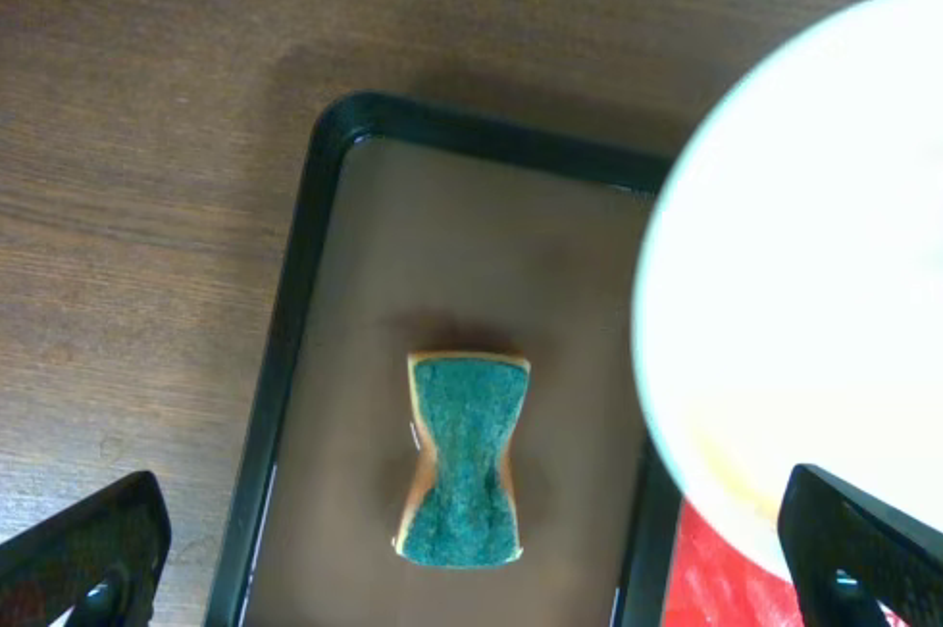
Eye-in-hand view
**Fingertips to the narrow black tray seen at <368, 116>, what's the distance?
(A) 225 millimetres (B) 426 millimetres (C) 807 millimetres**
(A)

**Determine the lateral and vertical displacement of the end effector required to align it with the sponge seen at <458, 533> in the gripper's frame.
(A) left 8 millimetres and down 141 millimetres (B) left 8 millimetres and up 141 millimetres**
(A)

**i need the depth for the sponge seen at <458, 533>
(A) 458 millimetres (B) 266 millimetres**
(B)

